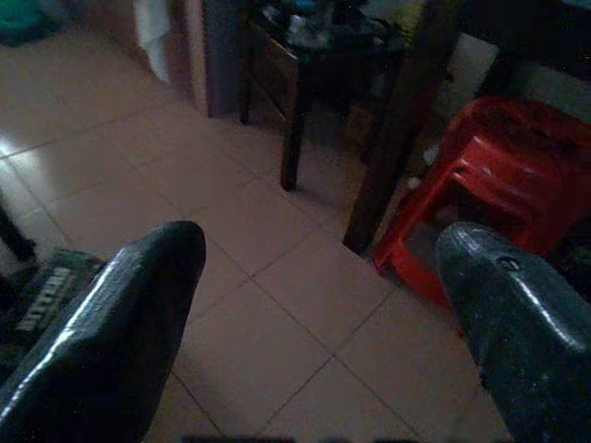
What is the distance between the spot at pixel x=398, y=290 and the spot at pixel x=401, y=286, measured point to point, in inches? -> About 0.6 inches apart.
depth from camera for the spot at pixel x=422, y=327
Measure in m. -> Estimated at 0.895 metres.
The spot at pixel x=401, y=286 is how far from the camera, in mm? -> I'd estimate 961 millimetres.
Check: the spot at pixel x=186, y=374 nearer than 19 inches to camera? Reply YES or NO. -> NO
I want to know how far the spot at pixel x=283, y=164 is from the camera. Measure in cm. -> About 109.0 centimetres from the camera.
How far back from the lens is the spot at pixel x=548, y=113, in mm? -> 776 millimetres, roughly.
